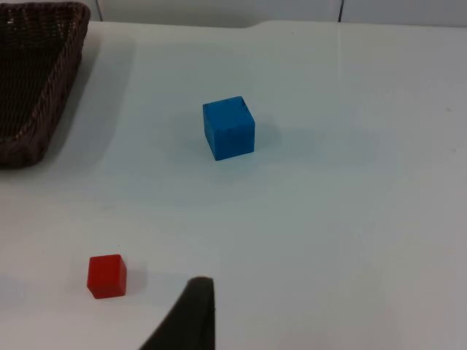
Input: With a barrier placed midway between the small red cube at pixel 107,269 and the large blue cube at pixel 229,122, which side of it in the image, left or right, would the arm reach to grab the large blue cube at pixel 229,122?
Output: right
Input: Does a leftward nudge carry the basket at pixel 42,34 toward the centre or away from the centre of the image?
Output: away from the centre
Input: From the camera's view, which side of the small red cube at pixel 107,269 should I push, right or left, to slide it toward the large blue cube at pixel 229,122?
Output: left
